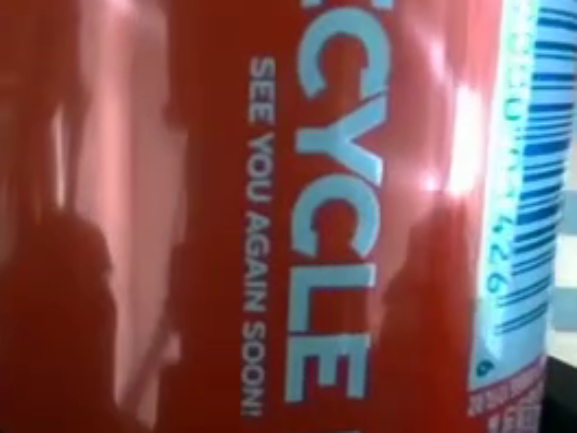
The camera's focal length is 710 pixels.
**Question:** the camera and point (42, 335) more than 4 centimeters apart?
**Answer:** yep

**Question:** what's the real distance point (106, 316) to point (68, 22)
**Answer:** 2.4 centimeters

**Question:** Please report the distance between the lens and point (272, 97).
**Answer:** 5.6 centimeters

